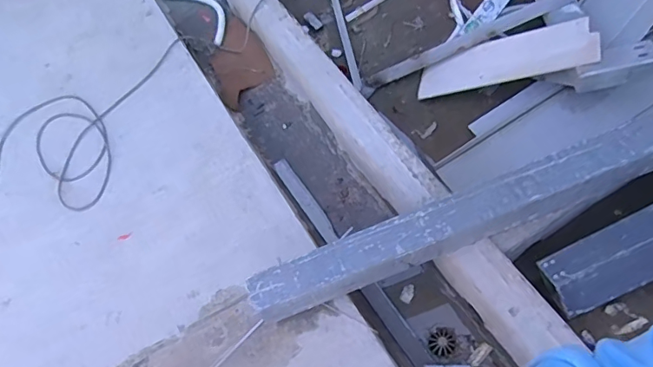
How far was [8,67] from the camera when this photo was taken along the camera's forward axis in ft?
6.858

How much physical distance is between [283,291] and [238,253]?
35.5 cm

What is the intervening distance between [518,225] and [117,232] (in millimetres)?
1295

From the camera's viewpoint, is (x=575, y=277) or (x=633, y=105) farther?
(x=633, y=105)

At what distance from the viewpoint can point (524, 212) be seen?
132.2cm

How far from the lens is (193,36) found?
6.890 ft

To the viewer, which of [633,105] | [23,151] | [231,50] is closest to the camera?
[633,105]

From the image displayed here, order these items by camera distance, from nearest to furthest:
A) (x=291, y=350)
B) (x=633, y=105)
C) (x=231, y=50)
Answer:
(x=291, y=350) < (x=633, y=105) < (x=231, y=50)

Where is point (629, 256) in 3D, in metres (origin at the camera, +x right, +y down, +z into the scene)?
(0.809, 0.196, 1.321)

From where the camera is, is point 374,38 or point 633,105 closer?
point 633,105

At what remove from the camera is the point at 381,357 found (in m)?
1.345

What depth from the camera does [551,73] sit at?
1620mm

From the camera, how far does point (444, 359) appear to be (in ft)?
4.843

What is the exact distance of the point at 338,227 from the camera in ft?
5.643

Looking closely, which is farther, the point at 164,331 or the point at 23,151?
the point at 23,151

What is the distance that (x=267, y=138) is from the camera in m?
1.896

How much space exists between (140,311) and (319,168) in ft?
2.600

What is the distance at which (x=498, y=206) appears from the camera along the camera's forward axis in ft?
4.116

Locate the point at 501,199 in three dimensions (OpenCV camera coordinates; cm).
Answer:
(44.3, 4.0, 124.9)

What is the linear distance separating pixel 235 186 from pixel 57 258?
2.167 feet

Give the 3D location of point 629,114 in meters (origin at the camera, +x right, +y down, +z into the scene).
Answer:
(0.958, -0.219, 1.582)

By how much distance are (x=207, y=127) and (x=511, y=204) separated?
1.069m

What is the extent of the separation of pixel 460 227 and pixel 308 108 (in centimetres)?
89.2
